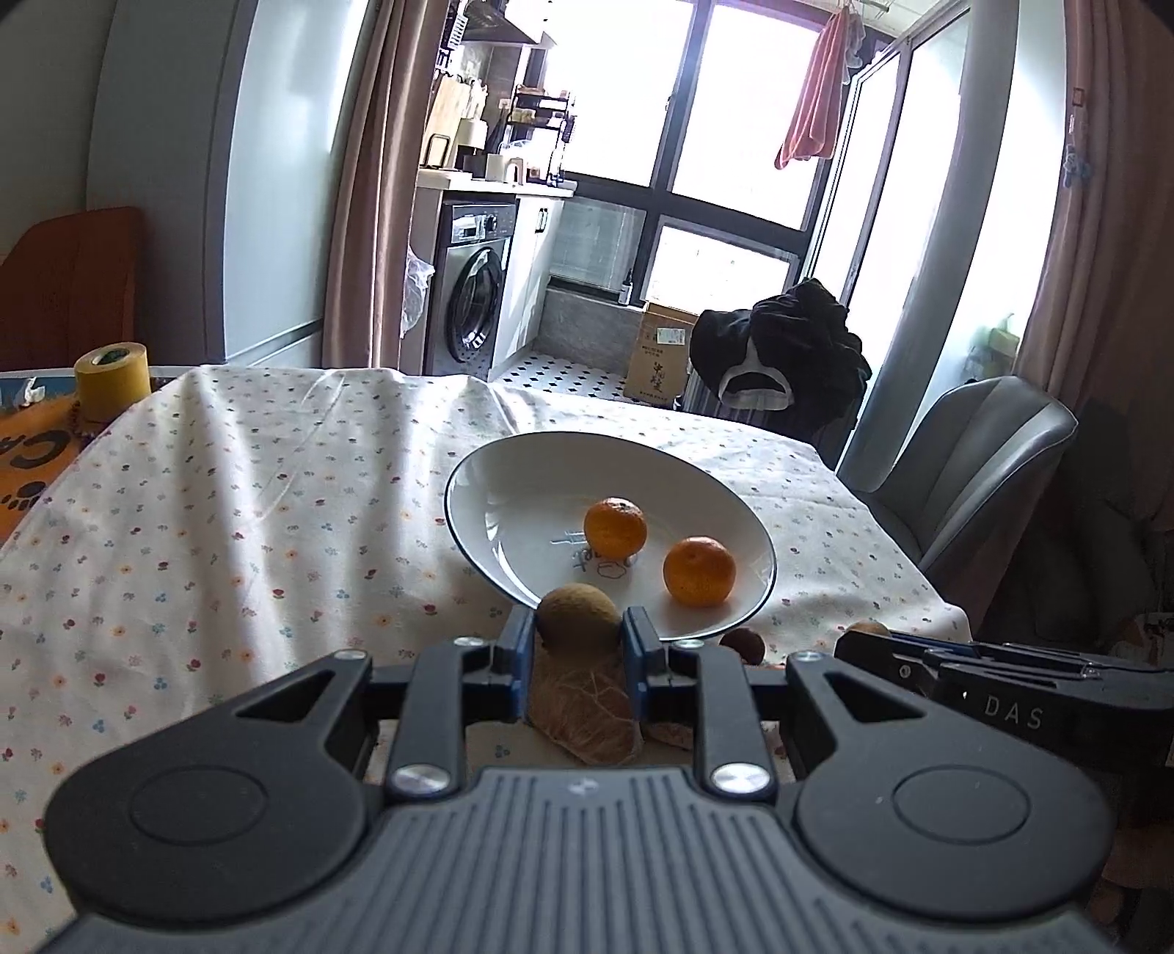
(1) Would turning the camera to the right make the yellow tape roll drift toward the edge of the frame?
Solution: yes
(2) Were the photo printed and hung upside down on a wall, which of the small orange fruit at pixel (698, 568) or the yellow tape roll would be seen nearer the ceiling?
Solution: the small orange fruit
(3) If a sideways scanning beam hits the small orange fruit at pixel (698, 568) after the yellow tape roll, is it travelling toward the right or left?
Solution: right
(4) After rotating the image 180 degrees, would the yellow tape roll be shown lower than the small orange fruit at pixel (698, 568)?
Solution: yes
